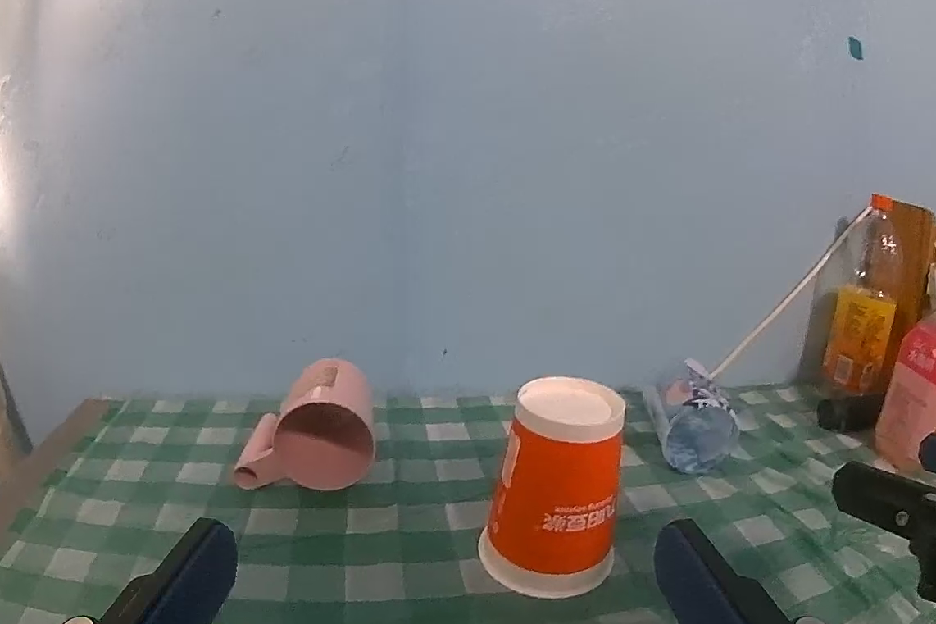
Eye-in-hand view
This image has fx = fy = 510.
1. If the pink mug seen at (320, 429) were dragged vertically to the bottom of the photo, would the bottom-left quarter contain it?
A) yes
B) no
A
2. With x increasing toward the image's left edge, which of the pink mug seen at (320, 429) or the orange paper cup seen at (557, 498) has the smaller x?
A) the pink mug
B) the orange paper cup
B
